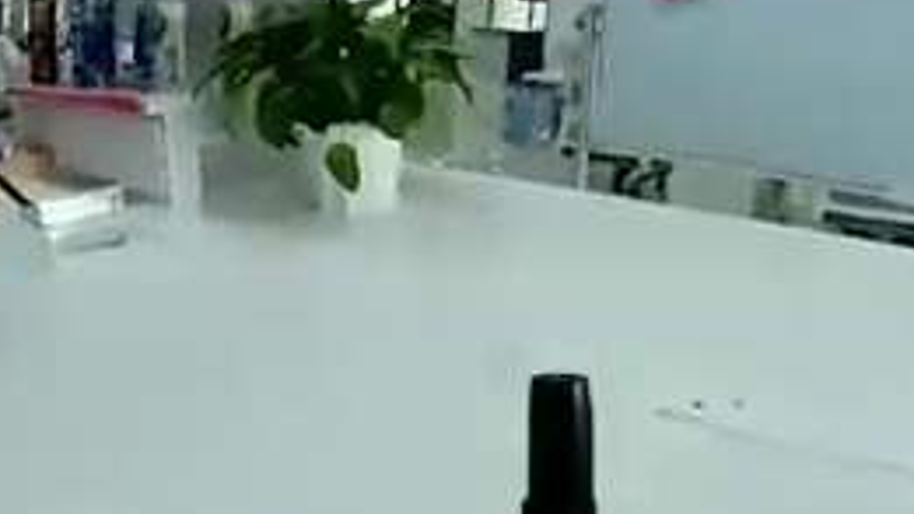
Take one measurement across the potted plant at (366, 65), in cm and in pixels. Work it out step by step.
Real span: about 27.7 cm
Edge pixels: (283, 149), (424, 8)
Span in pixels = sqrt((424 - 283)^2 + (149 - 8)^2) = 199 px
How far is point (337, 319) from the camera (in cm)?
66.8
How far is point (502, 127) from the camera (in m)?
4.547
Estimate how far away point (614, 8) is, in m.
1.381
